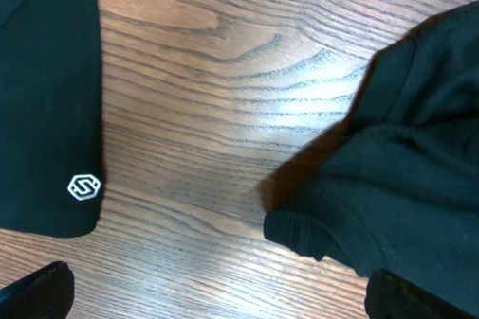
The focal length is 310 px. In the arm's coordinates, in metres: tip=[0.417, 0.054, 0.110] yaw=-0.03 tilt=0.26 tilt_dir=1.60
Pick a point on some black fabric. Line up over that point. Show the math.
Black fabric: pixel (41, 32)
Where the gripper would land: (224, 188)
Gap right in the image: about -0.114 m
Gap up in the image: about 0.099 m
Image right, in the arm's axes = (cos(yaw), sin(yaw)) = (cos(-0.03), sin(-0.03)) = (1.000, -0.030)
Image up, in the arm's axes = (-sin(yaw), cos(yaw)) = (0.030, 1.000)
Move = gap right * image right + gap up * image up = -0.114 * (1.000, -0.030) + 0.099 * (0.030, 1.000) = (-0.111, 0.102) m
Goal = tip + move = (0.417, 0.054) + (-0.111, 0.102) = (0.306, 0.156) m
Length of the move = sqrt((-0.111)^2 + 0.102^2) = 0.151 m
Lined up to begin with (within 0.02 m)? 0.151 >= 0.02, so no
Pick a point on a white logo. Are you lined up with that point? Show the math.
White logo: pixel (84, 185)
Where the gripper would land: (224, 188)
Gap right in the image: about -0.090 m
Gap up in the image: about 0.004 m
Image right, in the arm's axes = (cos(yaw), sin(yaw)) = (cos(-0.03), sin(-0.03)) = (1.000, -0.030)
Image up, in the arm's axes = (-sin(yaw), cos(yaw)) = (0.030, 1.000)
Move = gap right * image right + gap up * image up = -0.090 * (1.000, -0.030) + 0.004 * (0.030, 1.000) = (-0.090, 0.007) m
Goal = tip + move = (0.417, 0.054) + (-0.090, 0.007) = (0.327, 0.061) m
Length of the move = sqrt((-0.090)^2 + 0.007^2) = 0.090 m
Lined up (within 0.02 m)? 0.090 >= 0.02, so no
